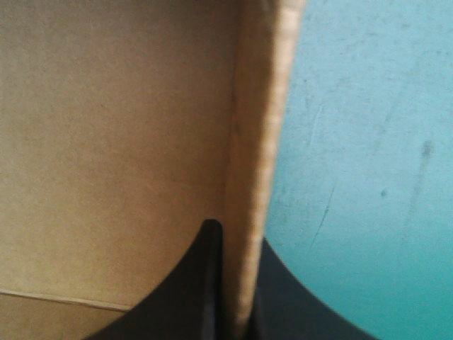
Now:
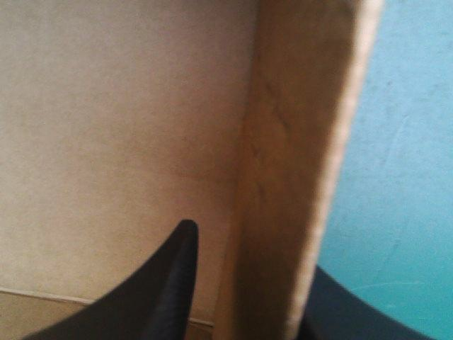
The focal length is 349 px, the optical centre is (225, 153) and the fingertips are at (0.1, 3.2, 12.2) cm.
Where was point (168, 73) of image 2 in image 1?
[159, 84]
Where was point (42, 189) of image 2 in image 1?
[46, 198]
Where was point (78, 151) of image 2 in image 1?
[78, 161]
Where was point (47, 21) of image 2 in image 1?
[44, 40]
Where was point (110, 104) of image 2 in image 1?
[105, 116]
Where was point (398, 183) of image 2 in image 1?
[321, 158]
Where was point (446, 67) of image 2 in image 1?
[346, 65]
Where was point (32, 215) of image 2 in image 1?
[38, 223]
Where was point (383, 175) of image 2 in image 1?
[309, 153]
